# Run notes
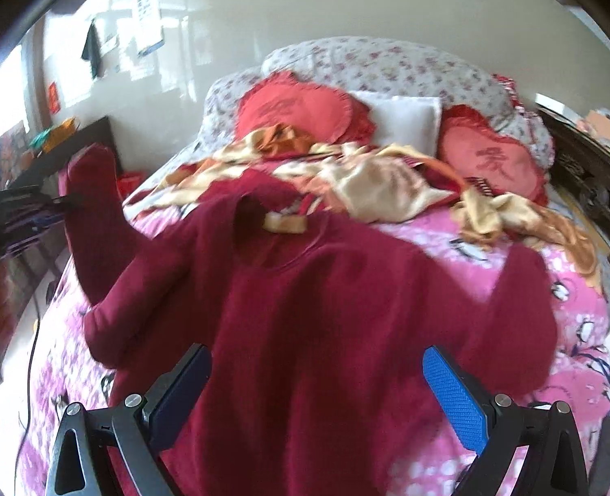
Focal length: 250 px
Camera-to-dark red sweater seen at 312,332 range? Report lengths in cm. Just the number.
20.1
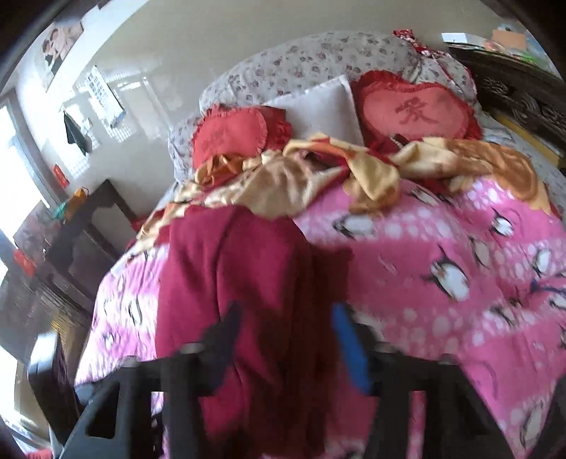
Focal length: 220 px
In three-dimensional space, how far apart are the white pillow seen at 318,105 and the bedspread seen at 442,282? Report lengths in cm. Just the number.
58.8
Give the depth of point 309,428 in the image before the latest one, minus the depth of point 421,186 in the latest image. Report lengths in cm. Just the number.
-11.4
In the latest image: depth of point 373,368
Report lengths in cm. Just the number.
6.6
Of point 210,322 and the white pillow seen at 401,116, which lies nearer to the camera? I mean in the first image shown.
point 210,322
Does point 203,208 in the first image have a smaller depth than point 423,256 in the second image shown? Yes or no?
no
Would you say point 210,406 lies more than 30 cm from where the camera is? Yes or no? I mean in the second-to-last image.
no
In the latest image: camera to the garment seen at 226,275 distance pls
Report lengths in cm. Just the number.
16.1
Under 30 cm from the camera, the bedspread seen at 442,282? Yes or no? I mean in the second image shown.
yes
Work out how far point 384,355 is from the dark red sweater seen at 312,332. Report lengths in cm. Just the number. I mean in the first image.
6.2
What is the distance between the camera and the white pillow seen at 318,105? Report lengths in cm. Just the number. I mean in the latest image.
53.6
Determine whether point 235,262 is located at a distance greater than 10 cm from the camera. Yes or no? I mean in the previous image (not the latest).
yes
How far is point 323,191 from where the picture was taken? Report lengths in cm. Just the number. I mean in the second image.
30.8
